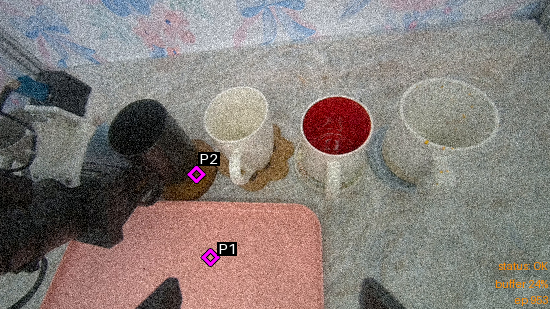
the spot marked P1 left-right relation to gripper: Left.
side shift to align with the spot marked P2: 0.11 meters left.
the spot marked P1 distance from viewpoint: 0.30 meters.
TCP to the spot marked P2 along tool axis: 0.25 meters.
